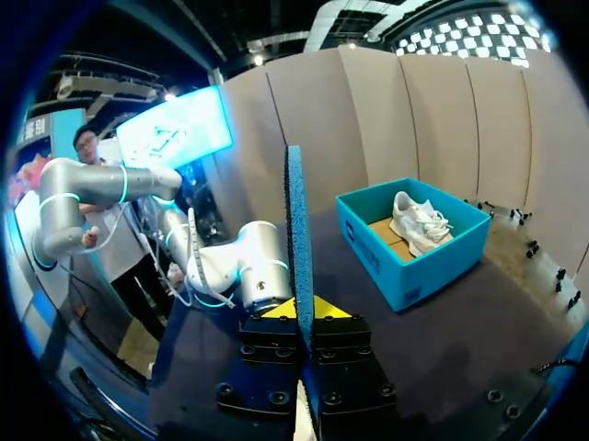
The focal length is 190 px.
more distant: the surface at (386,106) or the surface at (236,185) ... surface at (236,185)
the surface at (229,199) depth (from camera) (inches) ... 77.0
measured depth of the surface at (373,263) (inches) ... 16.8
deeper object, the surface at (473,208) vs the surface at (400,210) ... surface at (400,210)
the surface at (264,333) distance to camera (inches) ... 3.0
